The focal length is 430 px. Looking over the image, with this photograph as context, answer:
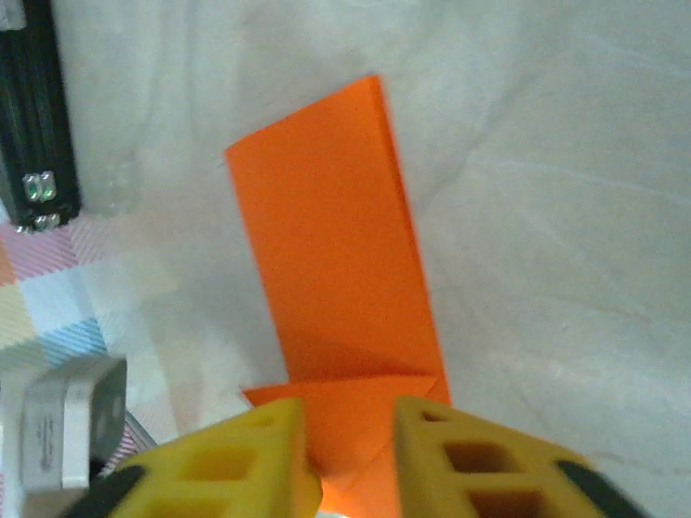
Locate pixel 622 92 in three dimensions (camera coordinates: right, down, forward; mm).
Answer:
(56, -33, 83)

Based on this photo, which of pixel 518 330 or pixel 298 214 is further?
pixel 298 214

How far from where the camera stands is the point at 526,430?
12.2 centimetres

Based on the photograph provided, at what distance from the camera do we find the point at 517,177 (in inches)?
4.07

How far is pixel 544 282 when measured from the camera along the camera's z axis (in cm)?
10.6

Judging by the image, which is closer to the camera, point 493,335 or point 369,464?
point 493,335

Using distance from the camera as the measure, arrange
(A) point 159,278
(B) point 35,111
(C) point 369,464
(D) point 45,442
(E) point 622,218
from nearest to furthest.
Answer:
1. (E) point 622,218
2. (D) point 45,442
3. (C) point 369,464
4. (A) point 159,278
5. (B) point 35,111

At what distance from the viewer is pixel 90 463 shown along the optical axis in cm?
16.2

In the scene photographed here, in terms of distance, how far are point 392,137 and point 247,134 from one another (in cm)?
8.2

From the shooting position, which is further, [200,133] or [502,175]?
[200,133]

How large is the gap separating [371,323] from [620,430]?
0.271 feet

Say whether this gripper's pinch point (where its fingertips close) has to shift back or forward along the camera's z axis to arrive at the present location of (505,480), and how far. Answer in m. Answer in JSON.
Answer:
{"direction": "back", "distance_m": 0.035}

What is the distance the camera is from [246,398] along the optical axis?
10.68 inches

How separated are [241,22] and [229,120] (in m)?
0.042

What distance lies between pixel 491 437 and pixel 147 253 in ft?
1.083

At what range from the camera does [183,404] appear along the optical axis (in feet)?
1.302

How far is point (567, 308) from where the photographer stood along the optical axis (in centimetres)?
10.3

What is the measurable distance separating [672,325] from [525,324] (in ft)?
0.106

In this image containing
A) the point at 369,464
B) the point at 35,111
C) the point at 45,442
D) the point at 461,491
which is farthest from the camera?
the point at 35,111

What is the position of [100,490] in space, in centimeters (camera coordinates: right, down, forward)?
(-3.3, 3.2, 5.8)

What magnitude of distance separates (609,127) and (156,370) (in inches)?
17.70

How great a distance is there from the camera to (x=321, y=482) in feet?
0.669

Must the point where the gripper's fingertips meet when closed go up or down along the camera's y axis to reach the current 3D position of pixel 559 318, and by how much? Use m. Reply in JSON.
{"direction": "up", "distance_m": 0.020}

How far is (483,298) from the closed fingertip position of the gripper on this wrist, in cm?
5.4

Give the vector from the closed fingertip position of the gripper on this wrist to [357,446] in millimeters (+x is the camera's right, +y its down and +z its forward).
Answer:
(6, 47, 94)

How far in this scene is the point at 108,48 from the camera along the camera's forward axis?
10.96 inches

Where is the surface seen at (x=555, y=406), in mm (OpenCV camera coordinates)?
(58, 39, 113)
